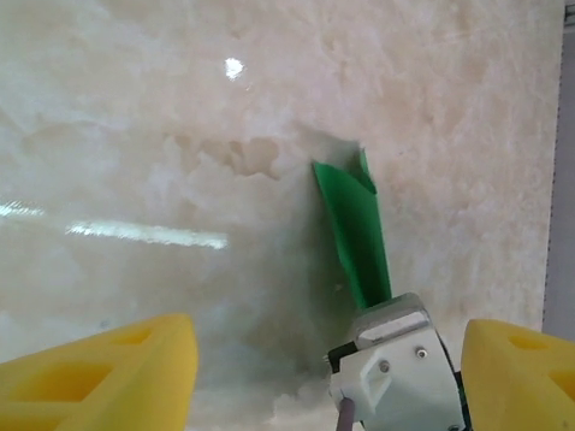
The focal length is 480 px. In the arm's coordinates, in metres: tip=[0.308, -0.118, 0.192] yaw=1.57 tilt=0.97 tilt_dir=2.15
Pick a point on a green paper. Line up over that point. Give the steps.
Green paper: pixel (349, 193)
Spot straight below the gripper: (20, 247)
Offset right in the image ~ 0.207 m
Offset up in the image ~ 0.019 m
Image right, in the arm's axes = (cos(yaw), sin(yaw)) = (cos(1.57), sin(1.57)) = (0.001, 1.000)
Image up, in the arm's axes = (-sin(yaw), cos(yaw)) = (-1.000, 0.001)
Move = offset right * image right + offset up * image up = 0.207 * (0.001, 1.000) + 0.019 * (-1.000, 0.001) = (-0.019, 0.207) m
New position = tip + move = (0.308, -0.118) + (-0.019, 0.207) = (0.289, 0.089) m
Length of the move = sqrt((-0.019)**2 + 0.207**2) = 0.208 m
Lined up to begin with (within 0.02 m)? 0.208 >= 0.02, so no
